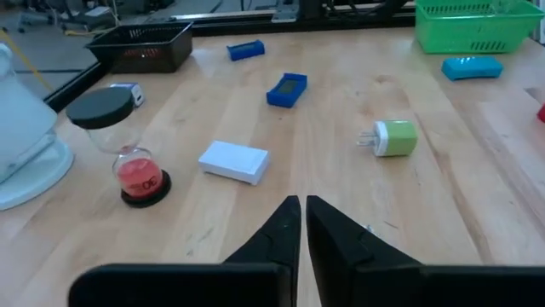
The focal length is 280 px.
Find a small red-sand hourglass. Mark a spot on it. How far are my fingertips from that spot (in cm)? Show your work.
Where the fingertips would meet: pixel (300, 204), depth ≈ 11.0 cm
Small red-sand hourglass: pixel (99, 111), depth ≈ 19.0 cm
Forward = object depth − fingertip depth = 19.0 − 11.0 = 8.0 cm
Right of the fingertips ≈ -13.2 cm
Down from the fingertips ≈ -5.0 cm
Straight-line distance = √(forward² + right² + down²) = √(8.0² + (-13.2)² + (-5.0)²) = 16.2 cm
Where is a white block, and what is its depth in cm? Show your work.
Position in the image: (230, 160)
Edge pixels: (204, 152), (265, 169)
Size in pixels = √((265 − 204)² + (169 − 152)²) = 63 px
True size ≈ 6.3 cm
Distance = focal length × true size ÷ size in pixels = 280 × 6.3 ÷ 63 = 28.0 cm
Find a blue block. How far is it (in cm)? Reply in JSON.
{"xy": [473, 66], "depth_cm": 36.1}
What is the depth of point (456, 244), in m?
0.20
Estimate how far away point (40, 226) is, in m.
0.24
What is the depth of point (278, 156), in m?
0.28
